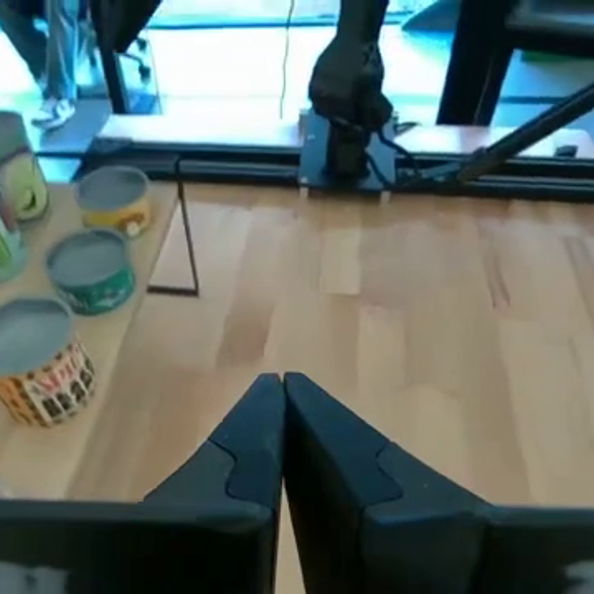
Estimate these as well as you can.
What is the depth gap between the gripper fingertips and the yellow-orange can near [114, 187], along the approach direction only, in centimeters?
37.1 cm
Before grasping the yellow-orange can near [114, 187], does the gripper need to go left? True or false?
true
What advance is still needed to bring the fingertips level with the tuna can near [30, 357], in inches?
7.3 in
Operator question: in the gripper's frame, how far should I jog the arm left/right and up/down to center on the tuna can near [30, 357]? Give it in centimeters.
left 12.6 cm / down 8.1 cm
